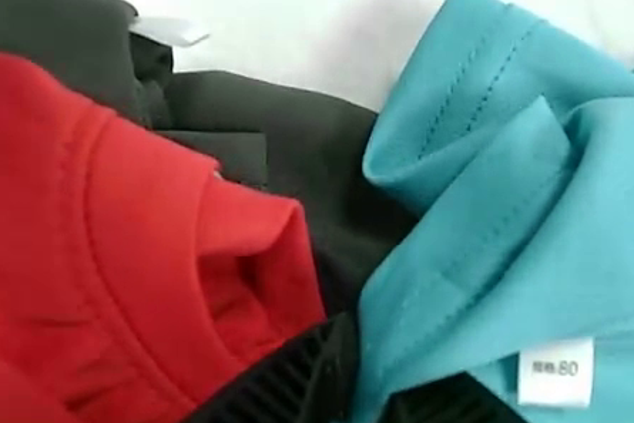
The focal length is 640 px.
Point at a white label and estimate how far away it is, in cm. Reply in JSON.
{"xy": [556, 369], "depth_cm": 13.0}
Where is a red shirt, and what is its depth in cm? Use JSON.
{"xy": [116, 279], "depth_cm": 10.7}
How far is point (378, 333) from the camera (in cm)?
12.6
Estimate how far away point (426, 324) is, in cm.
12.1
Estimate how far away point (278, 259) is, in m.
0.12
